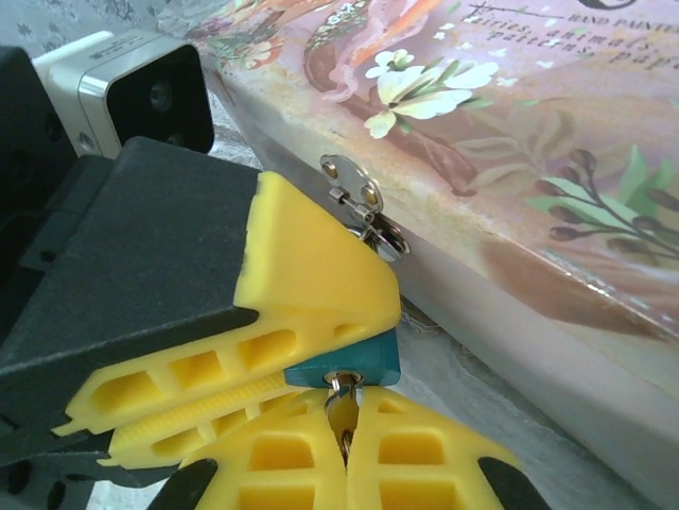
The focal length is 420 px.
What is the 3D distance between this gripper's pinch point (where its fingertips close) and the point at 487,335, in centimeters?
5.0

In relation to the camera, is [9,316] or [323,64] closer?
[9,316]

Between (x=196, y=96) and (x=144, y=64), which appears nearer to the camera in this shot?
(x=144, y=64)

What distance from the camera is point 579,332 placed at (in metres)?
0.075

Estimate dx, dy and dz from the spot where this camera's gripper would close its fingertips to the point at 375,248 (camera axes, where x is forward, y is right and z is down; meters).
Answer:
(0.023, 0.008, -0.037)

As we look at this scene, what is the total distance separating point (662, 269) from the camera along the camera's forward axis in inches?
2.47

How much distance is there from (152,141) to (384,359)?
6.9 cm

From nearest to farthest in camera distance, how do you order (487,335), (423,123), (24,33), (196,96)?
(423,123) → (487,335) → (196,96) → (24,33)

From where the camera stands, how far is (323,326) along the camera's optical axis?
3.04 inches

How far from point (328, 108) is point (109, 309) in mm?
73

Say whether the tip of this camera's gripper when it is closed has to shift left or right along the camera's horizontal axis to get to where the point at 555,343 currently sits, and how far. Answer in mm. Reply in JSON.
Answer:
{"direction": "right", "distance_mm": 46}

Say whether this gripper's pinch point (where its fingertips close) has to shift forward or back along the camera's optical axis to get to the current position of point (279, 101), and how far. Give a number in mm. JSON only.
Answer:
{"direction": "forward", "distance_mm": 25}

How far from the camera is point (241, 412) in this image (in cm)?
9.3

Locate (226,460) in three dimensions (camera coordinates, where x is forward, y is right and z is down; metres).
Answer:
(0.064, -0.018, 0.032)

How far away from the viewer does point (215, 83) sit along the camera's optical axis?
14.9 centimetres

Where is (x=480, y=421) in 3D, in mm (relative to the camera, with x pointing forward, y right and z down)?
(152, 51, 61)

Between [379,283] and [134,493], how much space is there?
192 mm

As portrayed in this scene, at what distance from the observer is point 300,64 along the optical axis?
12.6cm

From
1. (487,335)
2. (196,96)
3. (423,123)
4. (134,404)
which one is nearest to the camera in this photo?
(134,404)

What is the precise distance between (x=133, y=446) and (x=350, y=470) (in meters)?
0.047

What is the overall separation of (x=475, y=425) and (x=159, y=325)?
130mm

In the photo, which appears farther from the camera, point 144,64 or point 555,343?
point 144,64

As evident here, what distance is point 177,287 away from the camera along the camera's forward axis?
0.066m

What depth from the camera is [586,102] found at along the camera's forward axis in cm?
8.4

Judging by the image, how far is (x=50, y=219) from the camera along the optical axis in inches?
3.21

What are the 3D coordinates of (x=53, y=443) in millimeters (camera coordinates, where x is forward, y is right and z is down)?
(70, -49, 32)
